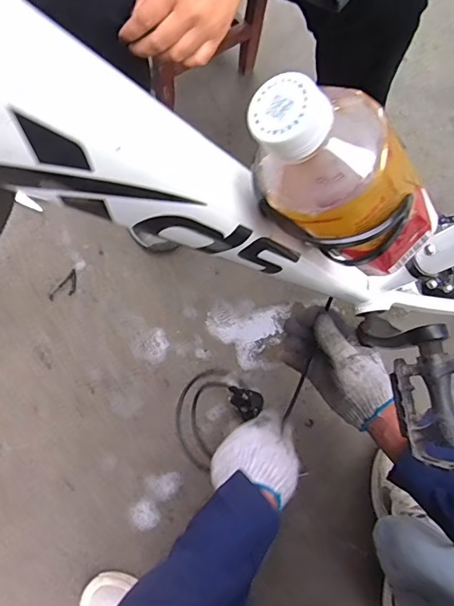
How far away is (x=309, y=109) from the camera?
0.602 ft

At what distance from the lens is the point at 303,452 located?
768 mm

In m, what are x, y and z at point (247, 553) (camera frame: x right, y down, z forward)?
(0.019, 0.231, 0.435)

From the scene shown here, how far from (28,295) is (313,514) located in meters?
0.61

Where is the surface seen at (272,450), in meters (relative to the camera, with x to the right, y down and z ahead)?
(0.050, 0.160, 0.515)

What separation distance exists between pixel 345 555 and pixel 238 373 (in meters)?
0.33

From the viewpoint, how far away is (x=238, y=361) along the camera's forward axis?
83.3 centimetres

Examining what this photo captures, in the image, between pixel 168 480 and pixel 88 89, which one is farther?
pixel 168 480

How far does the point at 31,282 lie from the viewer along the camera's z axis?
2.817 feet

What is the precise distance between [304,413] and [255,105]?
67.1cm

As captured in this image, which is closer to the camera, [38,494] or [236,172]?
[236,172]

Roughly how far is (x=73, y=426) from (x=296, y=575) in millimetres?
418

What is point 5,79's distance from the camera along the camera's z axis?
141 mm

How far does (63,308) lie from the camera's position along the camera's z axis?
0.84m

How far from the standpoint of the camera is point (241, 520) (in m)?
0.45

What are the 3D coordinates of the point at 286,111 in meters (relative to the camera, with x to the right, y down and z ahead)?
(0.024, -0.076, 0.188)

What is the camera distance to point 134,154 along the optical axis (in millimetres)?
192

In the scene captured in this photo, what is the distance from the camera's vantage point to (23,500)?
735 millimetres

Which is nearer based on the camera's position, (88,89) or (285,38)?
(88,89)

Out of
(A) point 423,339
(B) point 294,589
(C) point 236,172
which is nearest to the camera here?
(C) point 236,172

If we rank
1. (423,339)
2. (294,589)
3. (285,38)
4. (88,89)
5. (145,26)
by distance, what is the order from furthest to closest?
1. (285,38)
2. (294,589)
3. (145,26)
4. (423,339)
5. (88,89)

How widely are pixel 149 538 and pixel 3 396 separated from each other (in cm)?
33.2

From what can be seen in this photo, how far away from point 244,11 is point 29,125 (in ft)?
2.95
